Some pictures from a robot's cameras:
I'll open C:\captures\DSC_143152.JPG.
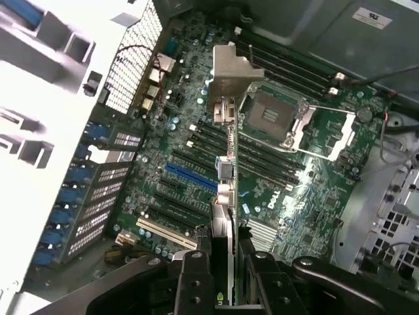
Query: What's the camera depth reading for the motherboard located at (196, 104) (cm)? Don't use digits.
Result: thirty-four centimetres
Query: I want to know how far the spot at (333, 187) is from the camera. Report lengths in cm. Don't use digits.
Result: thirty-four centimetres
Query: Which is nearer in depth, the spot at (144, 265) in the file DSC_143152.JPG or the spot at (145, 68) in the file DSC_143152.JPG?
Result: the spot at (144, 265) in the file DSC_143152.JPG
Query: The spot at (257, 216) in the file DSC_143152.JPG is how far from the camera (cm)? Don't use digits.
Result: thirty-five centimetres
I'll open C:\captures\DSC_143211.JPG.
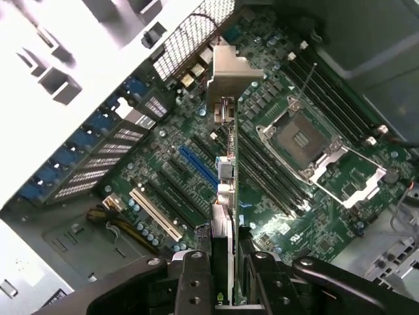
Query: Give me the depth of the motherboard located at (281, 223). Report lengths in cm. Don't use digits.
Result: thirty-three centimetres
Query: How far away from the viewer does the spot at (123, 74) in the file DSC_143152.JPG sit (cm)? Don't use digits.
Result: twenty-six centimetres
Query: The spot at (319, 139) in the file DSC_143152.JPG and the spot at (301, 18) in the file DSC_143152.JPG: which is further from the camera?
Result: the spot at (319, 139) in the file DSC_143152.JPG
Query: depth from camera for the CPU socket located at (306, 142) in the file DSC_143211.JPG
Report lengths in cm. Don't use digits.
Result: thirty-three centimetres
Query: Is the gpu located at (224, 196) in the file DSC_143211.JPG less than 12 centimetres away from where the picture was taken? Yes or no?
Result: no
